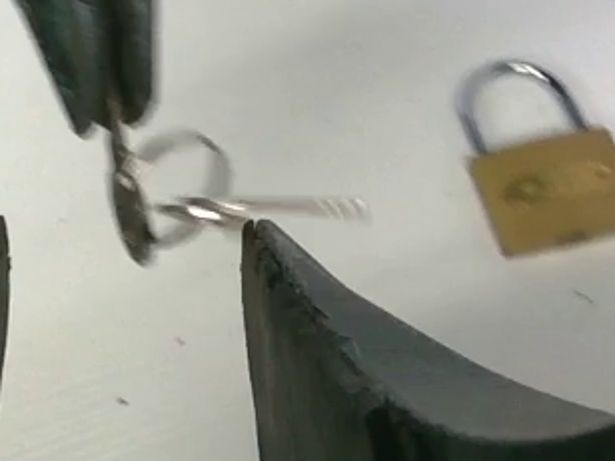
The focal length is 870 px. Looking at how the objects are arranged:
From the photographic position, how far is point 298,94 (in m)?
0.465

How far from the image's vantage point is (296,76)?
1.539 feet

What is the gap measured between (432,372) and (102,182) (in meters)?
0.384

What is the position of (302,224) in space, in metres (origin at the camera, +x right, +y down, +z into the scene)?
(-0.004, -0.004, 0.434)

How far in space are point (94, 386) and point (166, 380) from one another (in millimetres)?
34

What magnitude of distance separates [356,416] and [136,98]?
0.081 meters

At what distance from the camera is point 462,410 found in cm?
7.6

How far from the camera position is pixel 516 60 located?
0.471 m

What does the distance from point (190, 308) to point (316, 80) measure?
0.142 meters

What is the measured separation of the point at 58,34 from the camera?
5.22 inches

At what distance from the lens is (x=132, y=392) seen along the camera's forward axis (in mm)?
400

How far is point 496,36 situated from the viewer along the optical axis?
1.567 ft

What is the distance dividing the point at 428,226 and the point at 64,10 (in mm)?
321

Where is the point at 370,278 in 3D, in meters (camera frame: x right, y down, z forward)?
(0.027, 0.021, 0.424)

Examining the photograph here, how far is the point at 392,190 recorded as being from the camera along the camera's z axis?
1.451 feet

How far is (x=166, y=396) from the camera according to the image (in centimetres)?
40.0

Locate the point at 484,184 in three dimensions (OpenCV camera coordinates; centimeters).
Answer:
(8.0, -2.3, 43.0)

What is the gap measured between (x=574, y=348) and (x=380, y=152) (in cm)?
12.4
